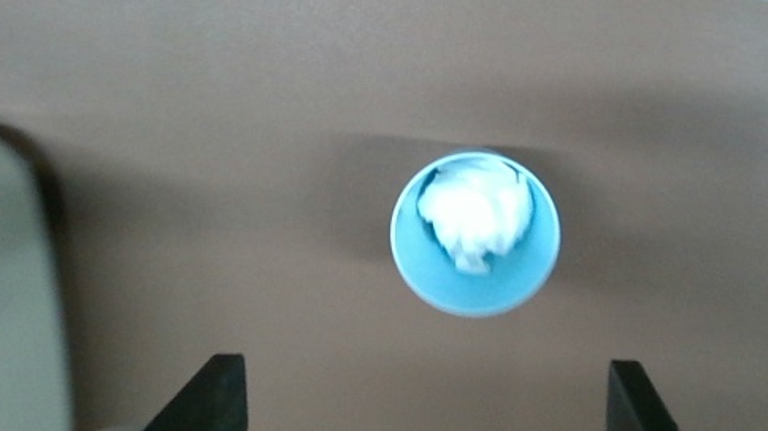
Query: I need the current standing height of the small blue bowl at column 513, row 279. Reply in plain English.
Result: As it sits, the small blue bowl at column 513, row 279 is 0.077 m tall.
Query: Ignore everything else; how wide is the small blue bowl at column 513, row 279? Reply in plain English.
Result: The span of the small blue bowl at column 513, row 279 from edge to edge is 0.083 m.
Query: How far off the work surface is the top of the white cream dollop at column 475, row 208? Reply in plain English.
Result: The top of the white cream dollop at column 475, row 208 is 0.048 m above the work surface.
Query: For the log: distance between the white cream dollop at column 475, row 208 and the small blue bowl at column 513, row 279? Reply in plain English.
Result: Taking depth into account, the white cream dollop at column 475, row 208 and the small blue bowl at column 513, row 279 are 0.041 m apart.
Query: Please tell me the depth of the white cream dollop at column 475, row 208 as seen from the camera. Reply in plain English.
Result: Seen from the camera, the white cream dollop at column 475, row 208 lies at a depth of 0.318 m.
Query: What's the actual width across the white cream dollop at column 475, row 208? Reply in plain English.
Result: The white cream dollop at column 475, row 208 is roughly 0.056 m across.
